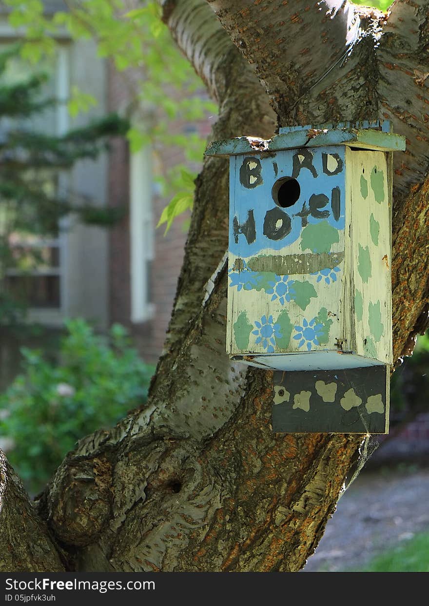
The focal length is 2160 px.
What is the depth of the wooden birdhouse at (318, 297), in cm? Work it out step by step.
Edges: (304, 125), (304, 433)
True size ≈ 37.0 cm
Size in the image = 433 - 125 = 308 px
Distance = focal length * true size / size in the image = 2160 * 37.0 / 308 = 259.5 cm
